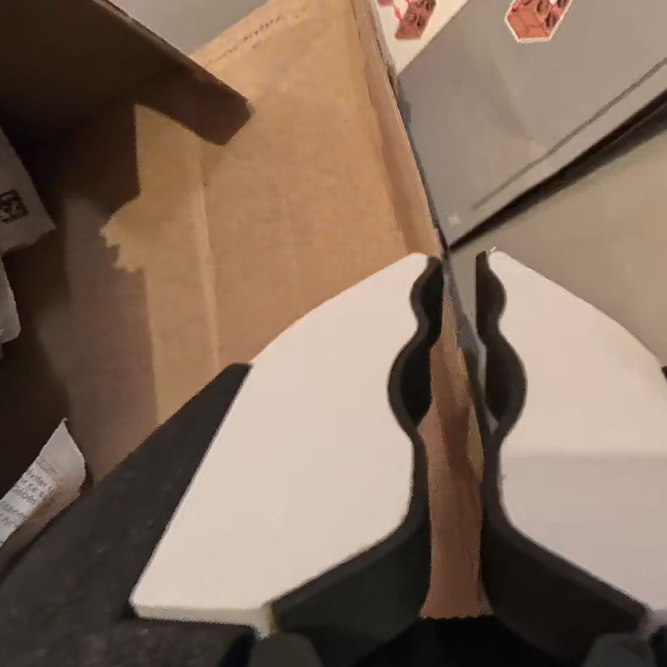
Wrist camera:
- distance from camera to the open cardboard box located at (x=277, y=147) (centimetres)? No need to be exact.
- Approximately 21 cm.
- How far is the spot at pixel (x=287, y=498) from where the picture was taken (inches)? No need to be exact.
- Roughly 3 in from the viewpoint.
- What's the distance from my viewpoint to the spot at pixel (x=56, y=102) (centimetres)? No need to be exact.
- About 25 cm from the camera.
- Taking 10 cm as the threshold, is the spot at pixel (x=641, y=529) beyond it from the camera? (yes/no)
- No.
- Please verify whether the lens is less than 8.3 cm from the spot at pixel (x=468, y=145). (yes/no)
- No.
